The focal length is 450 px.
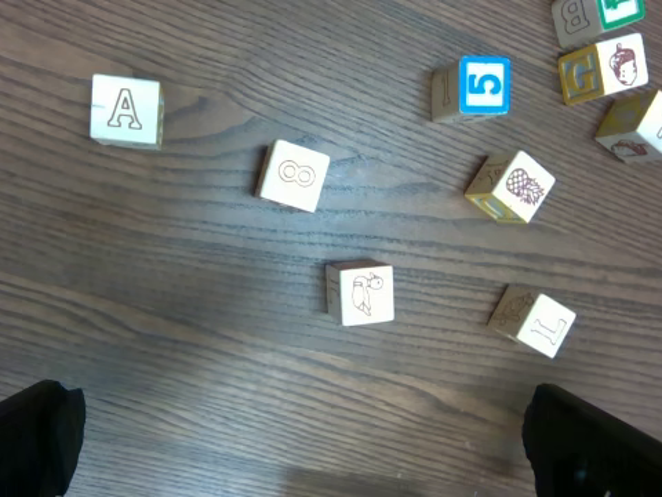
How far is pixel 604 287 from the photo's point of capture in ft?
1.060

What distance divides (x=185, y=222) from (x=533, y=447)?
0.654 feet

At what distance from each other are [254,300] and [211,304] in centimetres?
2.4

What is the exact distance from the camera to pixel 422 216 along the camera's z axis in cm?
28.1

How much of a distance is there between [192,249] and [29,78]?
12.0cm

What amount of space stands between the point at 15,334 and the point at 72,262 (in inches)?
1.90

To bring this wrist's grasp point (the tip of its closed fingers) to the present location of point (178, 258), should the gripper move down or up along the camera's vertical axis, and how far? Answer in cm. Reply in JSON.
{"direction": "up", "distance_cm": 2.8}

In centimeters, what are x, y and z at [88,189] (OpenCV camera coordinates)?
(-12.8, -3.1, 22.6)

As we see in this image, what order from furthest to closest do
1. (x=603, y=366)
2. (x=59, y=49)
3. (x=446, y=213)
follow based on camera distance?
(x=603, y=366) > (x=446, y=213) > (x=59, y=49)

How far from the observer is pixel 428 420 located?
29.5 cm

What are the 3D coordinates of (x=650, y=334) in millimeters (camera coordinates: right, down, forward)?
(226, 61, 338)

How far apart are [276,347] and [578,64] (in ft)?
0.814

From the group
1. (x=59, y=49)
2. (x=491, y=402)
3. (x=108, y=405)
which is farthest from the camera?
(x=491, y=402)

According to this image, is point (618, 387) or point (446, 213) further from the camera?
point (618, 387)

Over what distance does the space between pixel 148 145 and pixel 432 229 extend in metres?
0.172

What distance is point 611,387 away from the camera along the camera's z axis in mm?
333

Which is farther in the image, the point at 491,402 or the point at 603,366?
the point at 603,366

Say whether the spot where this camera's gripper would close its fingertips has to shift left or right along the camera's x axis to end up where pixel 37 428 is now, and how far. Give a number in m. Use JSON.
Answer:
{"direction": "left", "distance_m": 0.047}

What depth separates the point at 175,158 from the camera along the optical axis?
0.779 ft

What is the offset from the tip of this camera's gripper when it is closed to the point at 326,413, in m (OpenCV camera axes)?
(0.007, 0.067, 0.180)

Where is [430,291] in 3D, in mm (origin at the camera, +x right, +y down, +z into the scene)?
(62, 27, 287)

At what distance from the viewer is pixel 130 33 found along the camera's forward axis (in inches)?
8.88

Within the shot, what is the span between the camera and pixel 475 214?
29.0cm

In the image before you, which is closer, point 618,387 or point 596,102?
point 596,102

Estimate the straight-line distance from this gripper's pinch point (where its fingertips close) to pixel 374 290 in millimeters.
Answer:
153

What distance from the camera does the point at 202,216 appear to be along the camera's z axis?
24.4 centimetres

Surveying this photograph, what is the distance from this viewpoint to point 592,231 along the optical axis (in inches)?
12.44
